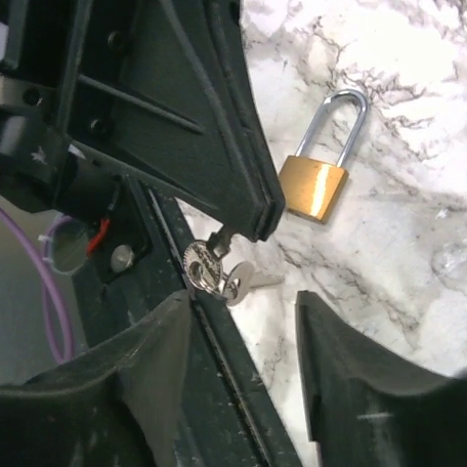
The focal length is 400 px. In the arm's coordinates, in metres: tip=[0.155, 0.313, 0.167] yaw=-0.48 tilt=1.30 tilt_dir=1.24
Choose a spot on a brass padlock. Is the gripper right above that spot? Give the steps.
Brass padlock: at (311, 183)
Spot straight below the gripper: (365, 352)
Error right in the image ≈ -0.023 m
Error up in the image ≈ 0.128 m
Image right, in the arm's axes = (cos(yaw), sin(yaw)) = (cos(-0.48), sin(-0.48)) = (0.887, -0.462)
Image up, in the arm's axes = (-sin(yaw), cos(yaw)) = (0.462, 0.887)
Move = error right × image right + error up × image up = -0.023 × (0.887, -0.462) + 0.128 × (0.462, 0.887) = (0.039, 0.124) m
Goal = tip + move = (0.155, 0.313) + (0.039, 0.124) = (0.194, 0.437) m
Distance to move = √(0.039² + 0.124²) = 0.130 m
Lined up (within 0.02 m)? 0.130 ≥ 0.02, so no
